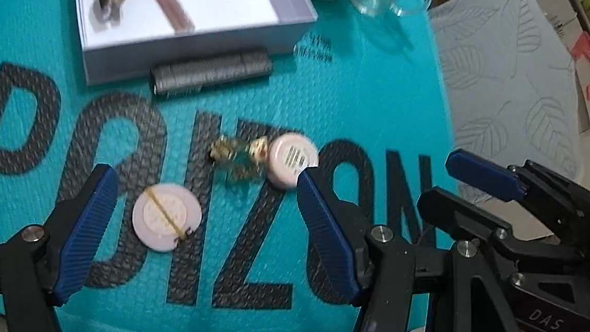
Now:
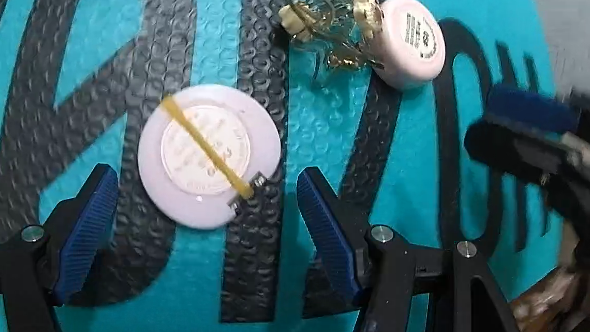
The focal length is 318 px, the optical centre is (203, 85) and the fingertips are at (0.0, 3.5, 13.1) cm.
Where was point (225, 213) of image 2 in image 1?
[172, 245]
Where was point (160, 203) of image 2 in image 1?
[141, 236]
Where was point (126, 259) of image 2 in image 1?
[121, 264]
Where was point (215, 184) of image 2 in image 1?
[168, 230]
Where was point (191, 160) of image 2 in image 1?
[157, 218]
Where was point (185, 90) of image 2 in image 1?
[157, 184]
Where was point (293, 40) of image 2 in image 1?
[216, 162]
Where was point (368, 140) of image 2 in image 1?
[257, 216]
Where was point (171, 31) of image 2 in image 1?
[152, 151]
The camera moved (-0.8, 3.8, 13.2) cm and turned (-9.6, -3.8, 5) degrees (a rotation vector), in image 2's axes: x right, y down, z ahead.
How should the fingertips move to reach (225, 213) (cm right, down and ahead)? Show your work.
Same point in image 1: (172, 245)
Lens distortion: too large to triangulate
Estimated depth ≈ 11.3 cm
Right of the camera ≈ 0.8 cm
Down from the camera ≈ 4.8 cm
Offset = (right, down, depth) - fingertips = (0.8, 4.8, 11.3) - (0.0, 3.5, 13.1) = (0.8, 1.3, -1.8) cm
Between the fingers? yes
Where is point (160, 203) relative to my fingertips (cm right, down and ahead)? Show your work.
Same point in image 1: (141, 236)
Lens distortion: too large to triangulate
Estimated depth ≈ 11.1 cm
Right of the camera ≈ -1.6 cm
Down from the camera ≈ 4.3 cm
Offset = (right, down, depth) - fingertips = (-1.6, 4.3, 11.1) - (0.0, 3.5, 13.1) = (-1.6, 0.8, -2.0) cm
Between the fingers? yes
